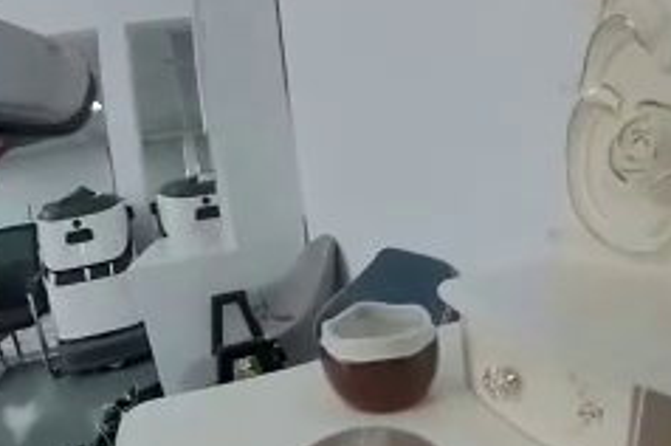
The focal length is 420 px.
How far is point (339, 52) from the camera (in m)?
0.851
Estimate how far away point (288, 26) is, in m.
1.196
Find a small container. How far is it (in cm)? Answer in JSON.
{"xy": [376, 354], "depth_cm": 30.8}
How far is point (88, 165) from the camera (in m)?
3.297
